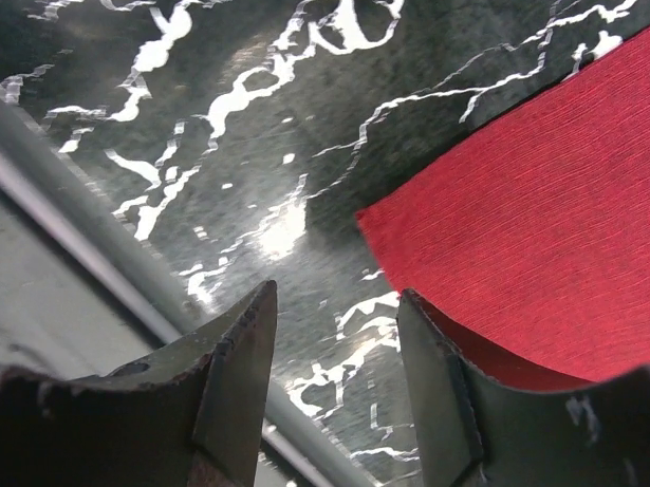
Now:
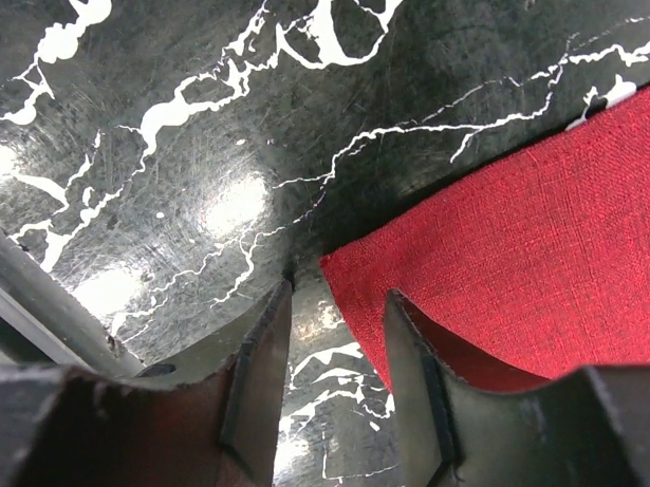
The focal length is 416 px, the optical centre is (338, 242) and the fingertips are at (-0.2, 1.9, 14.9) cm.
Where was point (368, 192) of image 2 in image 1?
[393, 153]
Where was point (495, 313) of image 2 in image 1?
[516, 257]
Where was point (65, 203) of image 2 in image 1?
[155, 181]
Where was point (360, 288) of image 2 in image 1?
[393, 240]
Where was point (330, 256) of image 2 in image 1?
[364, 212]
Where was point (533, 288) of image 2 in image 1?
[550, 232]
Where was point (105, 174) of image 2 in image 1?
[187, 155]
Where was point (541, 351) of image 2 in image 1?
[566, 293]
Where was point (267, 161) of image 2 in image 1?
[309, 133]
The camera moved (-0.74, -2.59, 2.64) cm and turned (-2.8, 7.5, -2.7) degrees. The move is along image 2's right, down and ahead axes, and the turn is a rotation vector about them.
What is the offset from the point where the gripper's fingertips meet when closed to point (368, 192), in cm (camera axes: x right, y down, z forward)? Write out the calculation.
In image 1: (393, 153)
Lens distortion: small
Corrected for the turn = (393, 153) rotated by (2.8, -7.5, 2.7) degrees = (343, 134)
Parallax in y = 134 − 192 = -58 px
Pixels from centre = 134 − 242 = -108 px
Depth = (focal length × move down − pixels from centre × move ahead) ÷ parallax = (416 × (-2.59) − (-108) × 2.64) ÷ (-58) = (-1077.44 − (-285.12)) ÷ (-58) = -792.32 ÷ (-58) = 13.7 cm
Right of the camera = (x − centre x) × depth ÷ focal length = (368 − 338) × 13.7 ÷ 416 = 1.0 cm
Down from the camera = (y − centre y) × depth ÷ focal length = (192 − 242) × 13.7 ÷ 416 = -1.6 cm
From the fingertips = (right, down, depth) − fingertips = (1.0, -1.6, 13.7) − (-0.2, 1.9, 14.9) = (1.2, -3.5, -1.2) cm
Is that point where the fingertips would close? no
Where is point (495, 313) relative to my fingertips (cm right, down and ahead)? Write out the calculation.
In image 1: (516, 257)
Lens distortion: small
Corrected for the turn = (516, 257) rotated by (2.8, -7.5, 2.7) degrees = (454, 243)
Parallax in y = 243 − 313 = -70 px
Pixels from centre = 243 − 242 = 1 px
Depth = (focal length × move down − pixels from centre × move ahead) ÷ parallax = (416 × (-2.59) − 1 × 2.64) ÷ (-70) = (-1077.44 − 2.64) ÷ (-70) = -1080.08 ÷ (-70) = 15.4 cm
Right of the camera = (x − centre x) × depth ÷ focal length = (495 − 338) × 15.4 ÷ 416 = 5.8 cm
Down from the camera = (y − centre y) × depth ÷ focal length = (313 − 242) × 15.4 ÷ 416 = 2.6 cm
From the fingertips = (right, down, depth) − fingertips = (5.8, 2.6, 15.4) − (-0.2, 1.9, 14.9) = (6.0, 0.7, 0.5) cm
Is that point where the fingertips would close? no
